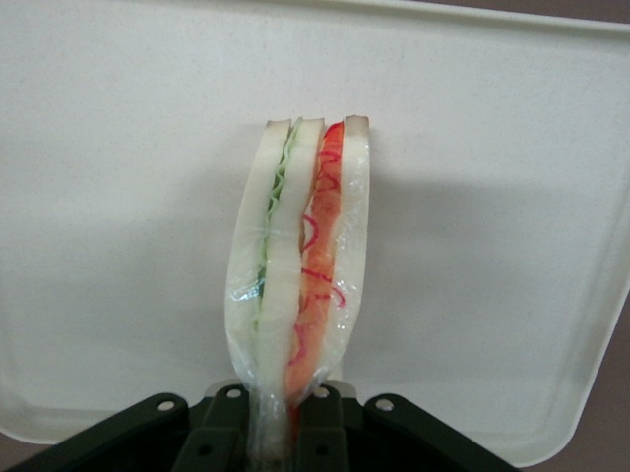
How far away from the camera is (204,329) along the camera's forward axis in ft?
0.762

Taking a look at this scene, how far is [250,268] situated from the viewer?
0.127 meters

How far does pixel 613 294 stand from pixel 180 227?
258mm

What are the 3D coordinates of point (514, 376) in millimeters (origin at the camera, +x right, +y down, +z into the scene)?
(128, 88, 246)

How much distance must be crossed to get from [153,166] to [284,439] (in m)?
0.154

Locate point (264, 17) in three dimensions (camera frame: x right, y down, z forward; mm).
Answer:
(-25, -106, 179)

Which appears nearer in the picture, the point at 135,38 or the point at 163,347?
the point at 135,38

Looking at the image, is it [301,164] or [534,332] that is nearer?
[301,164]

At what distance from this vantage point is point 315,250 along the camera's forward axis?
13.1cm

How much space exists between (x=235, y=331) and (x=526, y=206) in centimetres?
17.4

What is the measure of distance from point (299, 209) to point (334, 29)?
101 mm

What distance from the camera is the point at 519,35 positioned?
18.4cm

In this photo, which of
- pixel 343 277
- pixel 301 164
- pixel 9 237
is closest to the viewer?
pixel 343 277

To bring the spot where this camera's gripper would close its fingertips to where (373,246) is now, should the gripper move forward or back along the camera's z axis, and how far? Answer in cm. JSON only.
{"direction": "forward", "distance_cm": 5.3}

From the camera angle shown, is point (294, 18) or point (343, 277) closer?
point (343, 277)

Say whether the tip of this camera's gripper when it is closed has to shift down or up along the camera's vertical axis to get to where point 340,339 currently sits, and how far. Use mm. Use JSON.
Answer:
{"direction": "up", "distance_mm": 21}

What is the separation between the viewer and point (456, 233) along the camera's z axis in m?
0.215

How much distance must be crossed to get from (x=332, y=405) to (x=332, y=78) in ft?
0.493

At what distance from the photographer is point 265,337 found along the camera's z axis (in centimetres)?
11.7

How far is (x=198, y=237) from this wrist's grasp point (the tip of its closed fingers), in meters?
0.092

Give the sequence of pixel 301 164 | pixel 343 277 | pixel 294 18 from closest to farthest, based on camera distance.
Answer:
pixel 343 277
pixel 301 164
pixel 294 18

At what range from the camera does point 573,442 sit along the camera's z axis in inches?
10.44

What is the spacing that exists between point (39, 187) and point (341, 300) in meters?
0.181

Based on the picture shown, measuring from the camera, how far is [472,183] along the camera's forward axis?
0.206 meters

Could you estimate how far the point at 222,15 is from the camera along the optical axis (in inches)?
7.04

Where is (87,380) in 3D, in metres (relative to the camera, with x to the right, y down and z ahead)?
(-0.147, 0.089, 0.242)

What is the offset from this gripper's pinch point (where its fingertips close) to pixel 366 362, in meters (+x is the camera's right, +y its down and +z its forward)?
(0.043, 0.024, 0.078)
